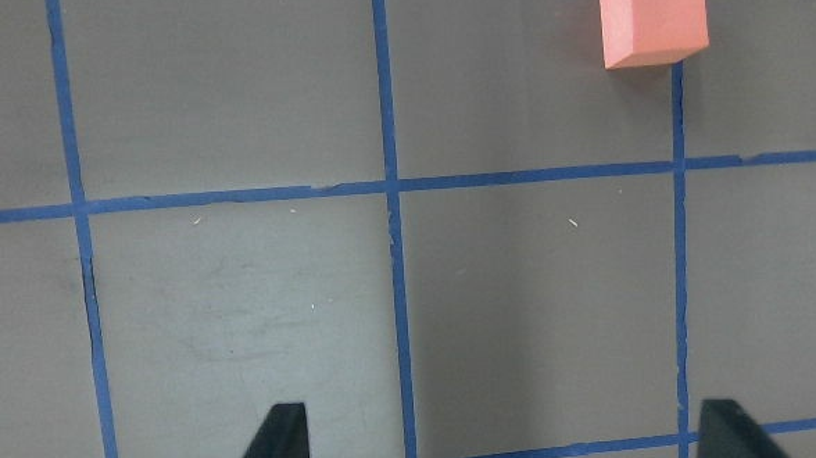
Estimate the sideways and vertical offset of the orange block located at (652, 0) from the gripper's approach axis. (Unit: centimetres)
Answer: It's 12.2 centimetres right and 15.5 centimetres up in the gripper's frame.
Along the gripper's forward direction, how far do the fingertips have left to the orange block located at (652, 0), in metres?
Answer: Approx. 0.349 metres.
